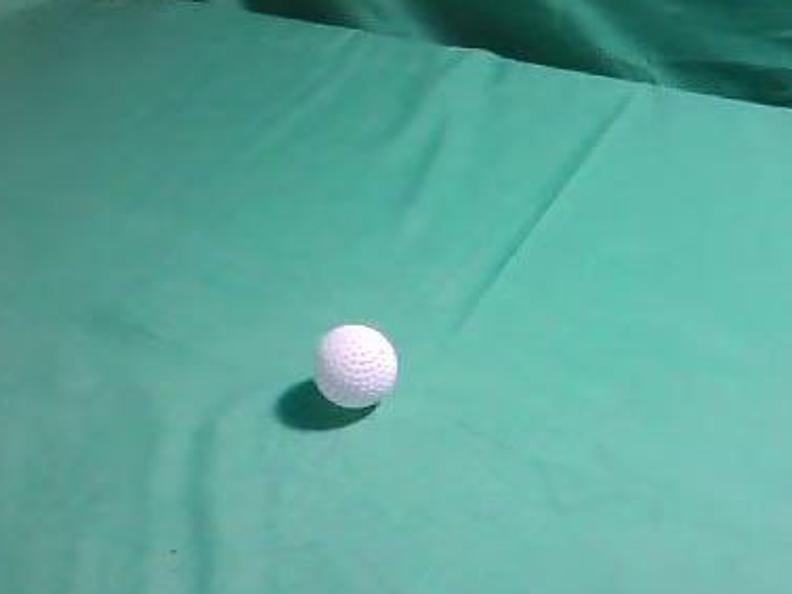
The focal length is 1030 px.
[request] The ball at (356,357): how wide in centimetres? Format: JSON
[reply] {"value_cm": 3.9}
